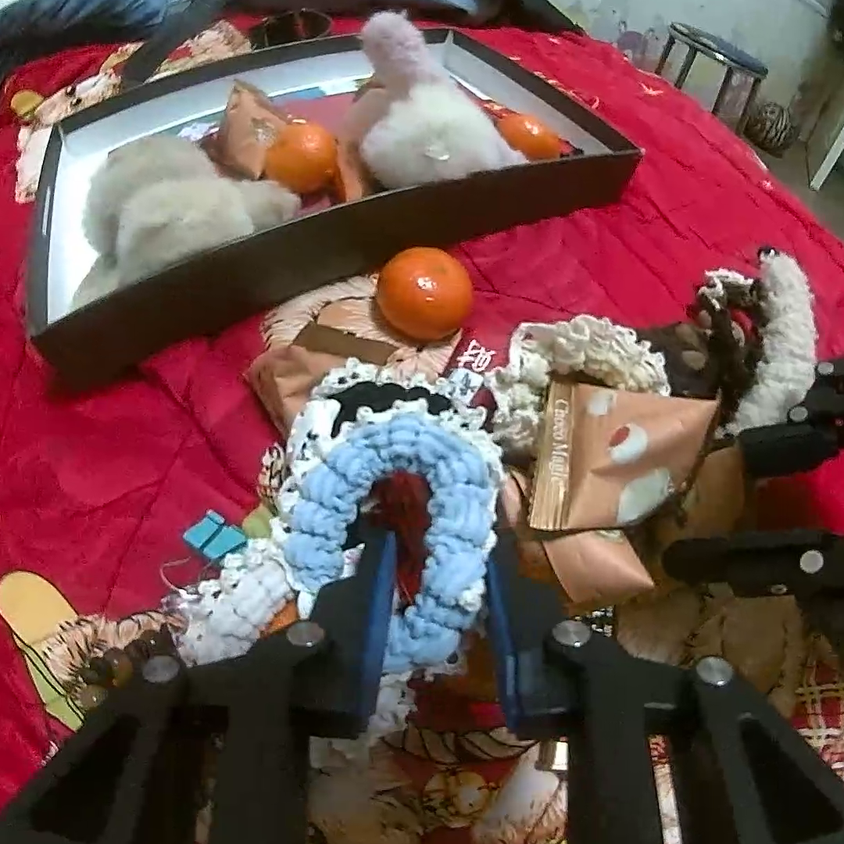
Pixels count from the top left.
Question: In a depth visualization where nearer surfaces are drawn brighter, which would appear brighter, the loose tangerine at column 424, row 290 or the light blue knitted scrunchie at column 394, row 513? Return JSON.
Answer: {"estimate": "the light blue knitted scrunchie"}

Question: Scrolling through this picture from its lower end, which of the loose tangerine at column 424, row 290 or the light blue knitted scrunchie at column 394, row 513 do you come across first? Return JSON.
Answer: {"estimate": "the light blue knitted scrunchie"}

